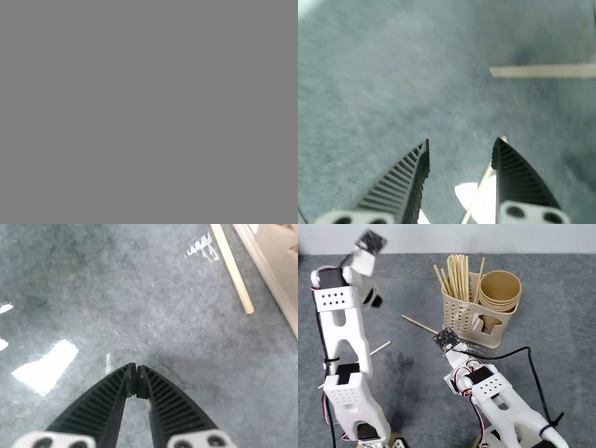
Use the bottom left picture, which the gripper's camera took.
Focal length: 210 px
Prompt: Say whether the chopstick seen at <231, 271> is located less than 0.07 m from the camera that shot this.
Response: no

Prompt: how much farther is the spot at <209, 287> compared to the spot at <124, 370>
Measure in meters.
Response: 0.022 m

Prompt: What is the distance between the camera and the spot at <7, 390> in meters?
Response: 0.143 m

